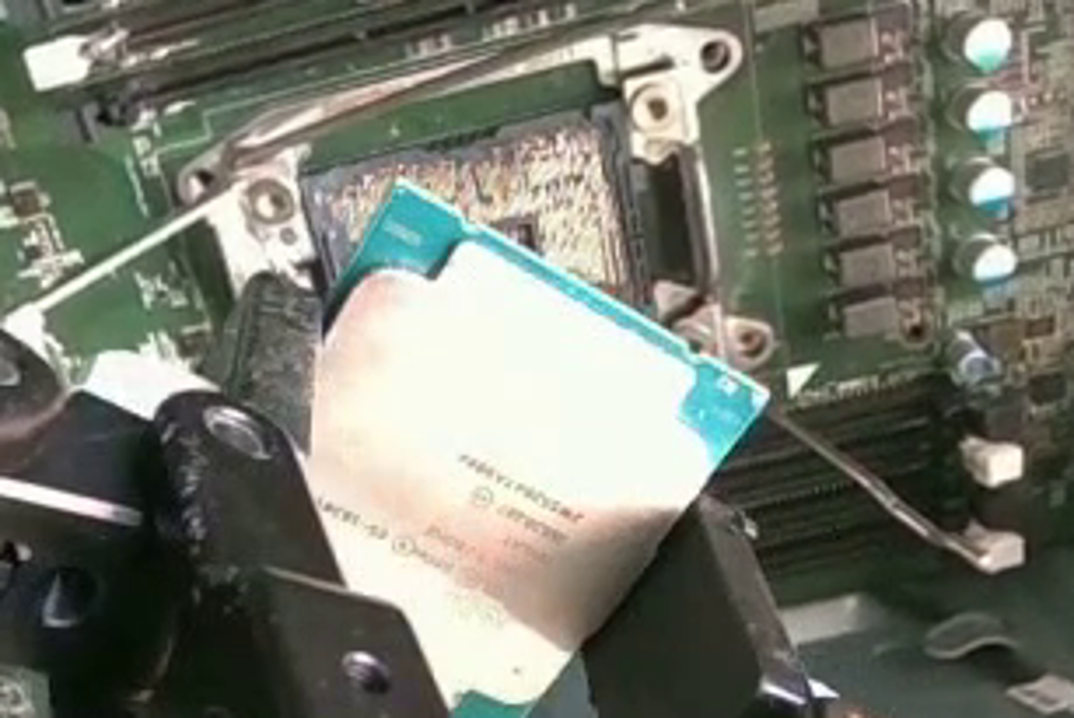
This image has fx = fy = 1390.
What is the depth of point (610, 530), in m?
0.14
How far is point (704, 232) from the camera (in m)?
0.26
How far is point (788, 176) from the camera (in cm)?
25.7
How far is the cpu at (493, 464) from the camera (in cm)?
14.4
